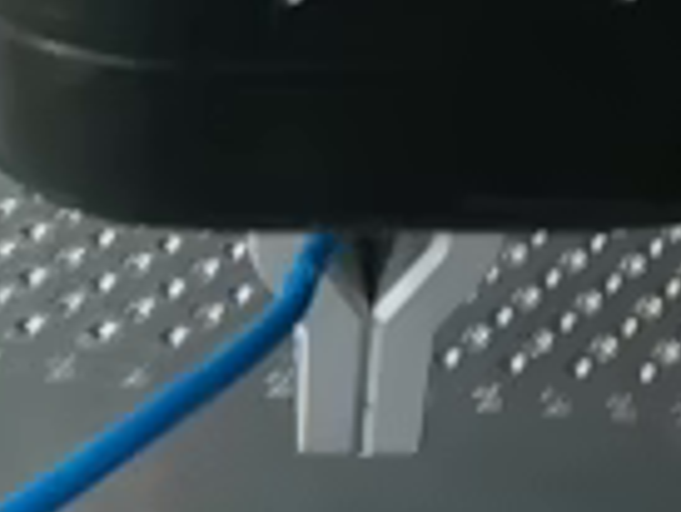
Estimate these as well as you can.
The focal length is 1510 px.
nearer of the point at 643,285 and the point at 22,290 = point at 22,290
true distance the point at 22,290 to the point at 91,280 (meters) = 0.021
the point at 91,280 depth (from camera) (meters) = 0.427
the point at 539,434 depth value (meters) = 0.418
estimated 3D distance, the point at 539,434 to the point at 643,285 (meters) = 0.085
